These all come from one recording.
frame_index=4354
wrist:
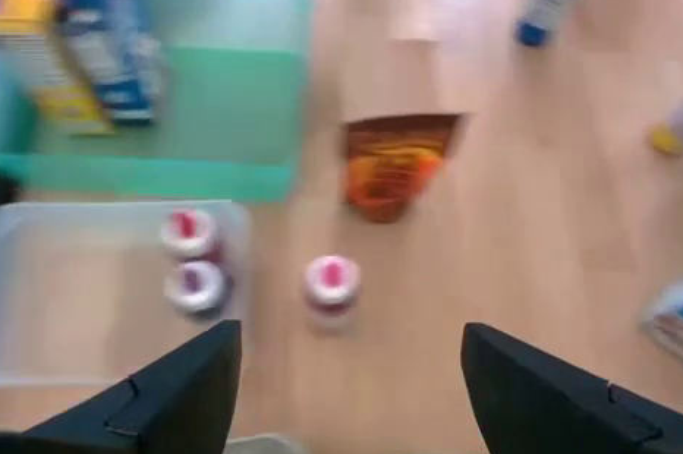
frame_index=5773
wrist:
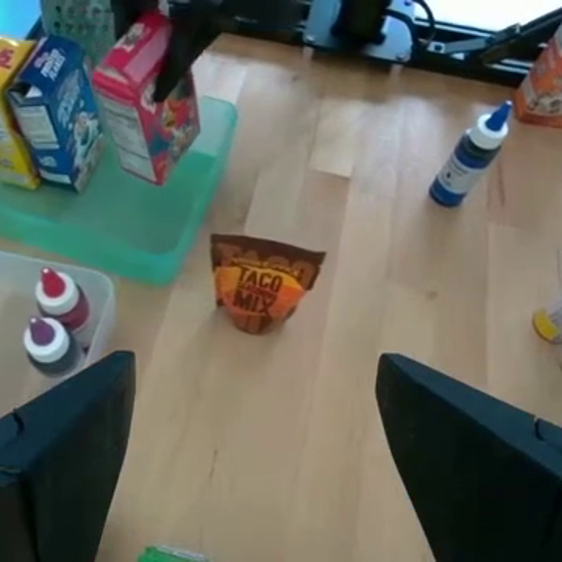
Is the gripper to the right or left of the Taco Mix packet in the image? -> left
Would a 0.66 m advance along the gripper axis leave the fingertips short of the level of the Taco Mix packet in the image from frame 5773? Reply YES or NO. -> NO
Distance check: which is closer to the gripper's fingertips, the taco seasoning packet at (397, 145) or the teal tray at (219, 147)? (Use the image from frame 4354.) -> the taco seasoning packet
